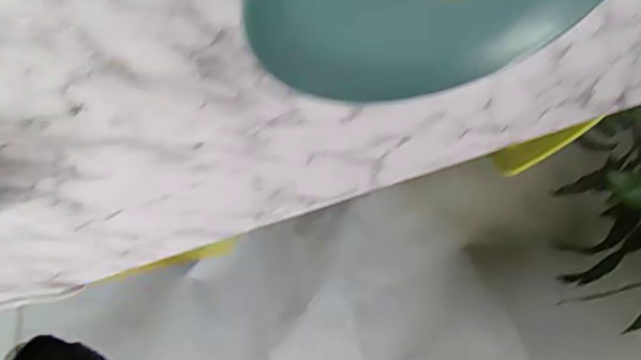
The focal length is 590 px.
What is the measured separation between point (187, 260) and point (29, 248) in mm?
435

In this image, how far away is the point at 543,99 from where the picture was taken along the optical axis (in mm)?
452

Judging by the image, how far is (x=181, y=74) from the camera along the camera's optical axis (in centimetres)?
32.5

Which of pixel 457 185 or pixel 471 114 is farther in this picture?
pixel 457 185

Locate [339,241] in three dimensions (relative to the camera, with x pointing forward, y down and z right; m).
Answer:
(0.903, 0.097, 0.031)

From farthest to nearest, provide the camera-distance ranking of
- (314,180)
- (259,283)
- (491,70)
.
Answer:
1. (259,283)
2. (314,180)
3. (491,70)

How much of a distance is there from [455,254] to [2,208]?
1.867 ft

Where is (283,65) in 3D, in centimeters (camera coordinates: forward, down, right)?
(30.1, -5.4, -1.6)

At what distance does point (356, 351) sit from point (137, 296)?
0.349m

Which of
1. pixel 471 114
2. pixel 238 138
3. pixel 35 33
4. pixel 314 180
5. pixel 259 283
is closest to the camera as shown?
pixel 35 33

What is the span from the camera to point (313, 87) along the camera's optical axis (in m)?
0.323

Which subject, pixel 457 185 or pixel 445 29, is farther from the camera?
pixel 457 185

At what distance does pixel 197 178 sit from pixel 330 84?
0.550ft

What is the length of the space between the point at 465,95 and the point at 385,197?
1.580 ft

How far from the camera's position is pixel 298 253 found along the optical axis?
0.939 meters

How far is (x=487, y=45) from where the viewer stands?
1.047 ft

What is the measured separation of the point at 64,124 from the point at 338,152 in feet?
0.631

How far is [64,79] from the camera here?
0.310m

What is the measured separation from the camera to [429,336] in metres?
0.795

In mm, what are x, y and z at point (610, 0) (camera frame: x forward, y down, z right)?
(341, -102, 167)

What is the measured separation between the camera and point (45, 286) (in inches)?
24.55

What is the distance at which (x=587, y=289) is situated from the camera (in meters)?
0.710
